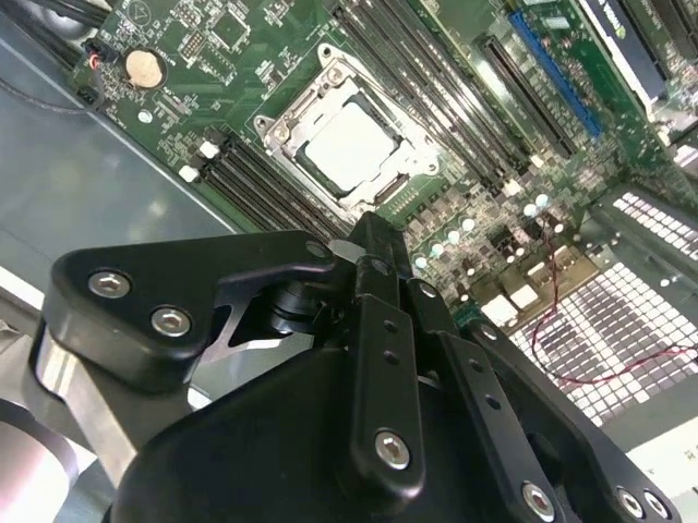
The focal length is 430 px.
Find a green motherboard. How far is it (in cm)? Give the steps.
Pixel: (476, 120)
Opposite edges: (152, 154), (674, 154)
Size in the image = 674 - 152 = 522 px
True size: about 29.1 cm
Depth = focal length * true size / size in the image = 430 * 29.1 / 522 = 24.0 cm
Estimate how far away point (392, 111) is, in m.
0.262
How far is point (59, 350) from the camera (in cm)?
7.0
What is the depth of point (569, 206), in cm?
29.5
